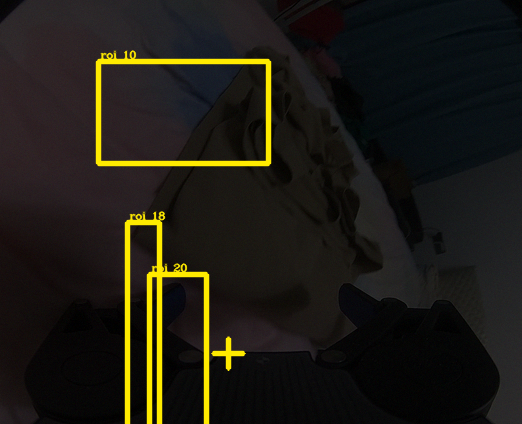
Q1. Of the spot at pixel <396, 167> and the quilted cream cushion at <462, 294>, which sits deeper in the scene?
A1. spot at pixel <396, 167>

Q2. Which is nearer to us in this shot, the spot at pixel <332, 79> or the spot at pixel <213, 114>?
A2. spot at pixel <213, 114>

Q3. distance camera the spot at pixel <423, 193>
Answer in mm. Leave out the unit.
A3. 1797

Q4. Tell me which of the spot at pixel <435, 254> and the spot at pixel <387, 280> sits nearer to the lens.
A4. spot at pixel <387, 280>

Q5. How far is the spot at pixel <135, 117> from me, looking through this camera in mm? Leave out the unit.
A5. 155

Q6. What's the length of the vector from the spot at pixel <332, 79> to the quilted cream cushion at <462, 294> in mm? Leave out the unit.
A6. 1550

